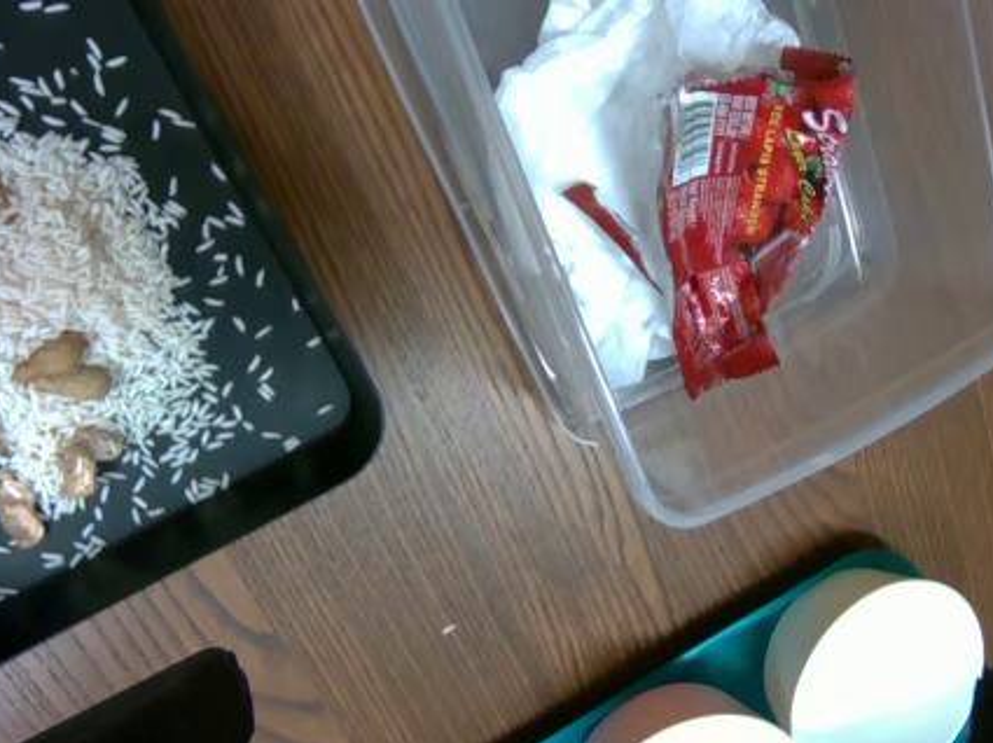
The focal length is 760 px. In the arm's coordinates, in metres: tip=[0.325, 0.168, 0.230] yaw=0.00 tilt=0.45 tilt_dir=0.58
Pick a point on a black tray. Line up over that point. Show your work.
Black tray: pixel (5, 599)
Going straight down, the gripper lands at: (394, 387)
Error right in the image ≈ -0.142 m
Error up in the image ≈ -0.072 m
Image right, in the arm's axes = (cos(yaw), sin(yaw)) = (cos(0.00), sin(0.00)) = (1.000, 0.000)
Image up, in the arm's axes = (-sin(yaw), cos(yaw)) = (0.000, 1.000)
Move = error right × image right + error up × image up = -0.142 × (1.000, 0.000) + (-0.072) × (0.000, 1.000) = (-0.142, -0.072) m
Target = tip + move = (0.325, 0.168) + (-0.142, -0.072) = (0.183, 0.096) m
Distance to move = √((-0.142)² + (-0.072)²) = 0.159 m
Lined up already (within 0.02 m)? 0.159 ≥ 0.02, so no
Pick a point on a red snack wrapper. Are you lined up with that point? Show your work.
Red snack wrapper: pixel (758, 127)
Going straight down, the gripper lands at: (394, 387)
Error right in the image ≈ 0.123 m
Error up in the image ≈ 0.100 m
Image right, in the arm's axes = (cos(yaw), sin(yaw)) = (cos(0.00), sin(0.00)) = (1.000, 0.000)
Image up, in the arm's axes = (-sin(yaw), cos(yaw)) = (0.000, 1.000)
Move = error right × image right + error up × image up = 0.123 × (1.000, 0.000) + 0.100 × (0.000, 1.000) = (0.123, 0.100) m
Target = tip + move = (0.325, 0.168) + (0.123, 0.100) = (0.448, 0.268) m
Distance to move = √(0.123² + 0.100²) = 0.159 m
Lined up (within 0.02 m)? 0.159 ≥ 0.02, so no
